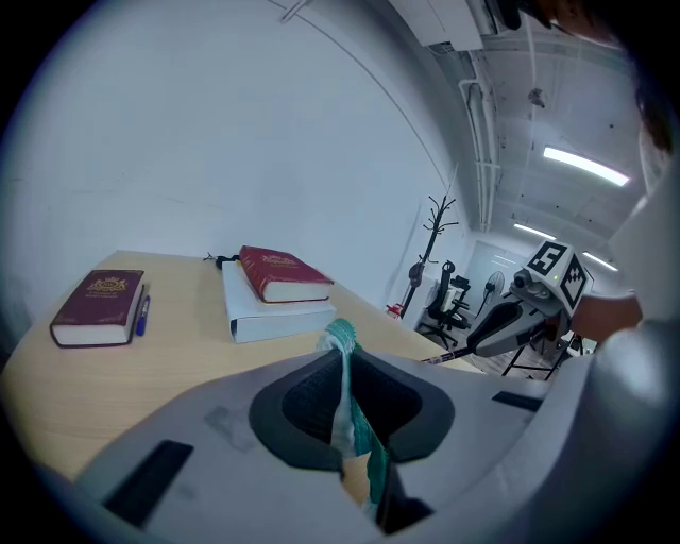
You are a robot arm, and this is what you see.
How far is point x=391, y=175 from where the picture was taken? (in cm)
Its depth is about 111.1 centimeters.
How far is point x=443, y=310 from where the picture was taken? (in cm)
Its depth is about 202.8 centimeters.
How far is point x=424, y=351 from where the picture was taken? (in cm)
Its depth is about 42.5 centimeters.
